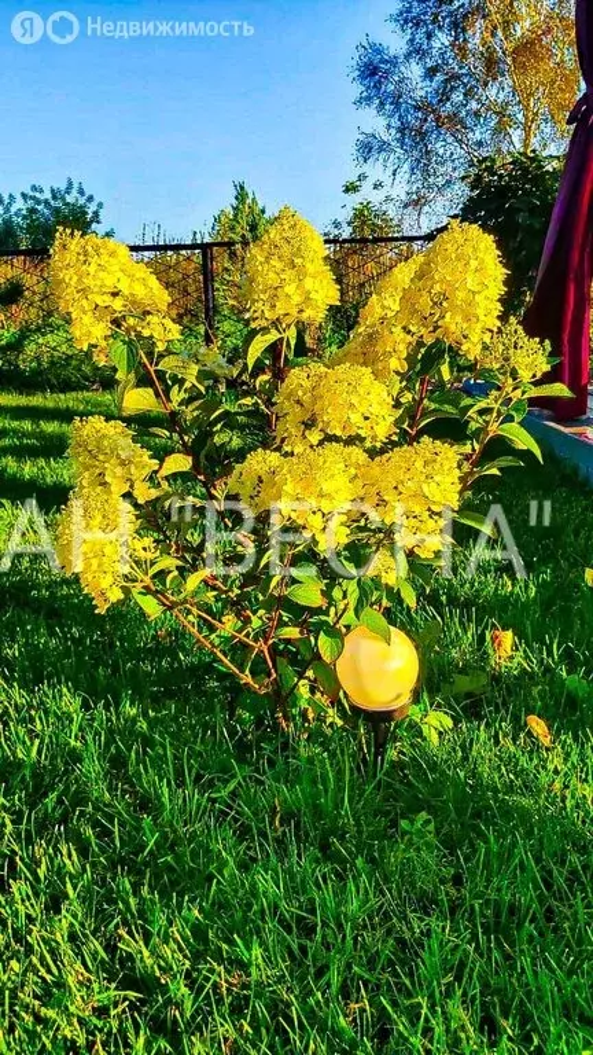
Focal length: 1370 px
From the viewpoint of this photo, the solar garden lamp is 1.83 metres away.
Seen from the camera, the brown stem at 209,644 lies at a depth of 1.87 metres.
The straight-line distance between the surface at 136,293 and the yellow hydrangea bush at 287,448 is 0.27 metres.
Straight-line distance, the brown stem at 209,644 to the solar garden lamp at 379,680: 0.24 metres.
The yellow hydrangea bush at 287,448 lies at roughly 1.63 metres from the camera.
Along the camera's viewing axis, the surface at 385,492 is 1.61 metres out.
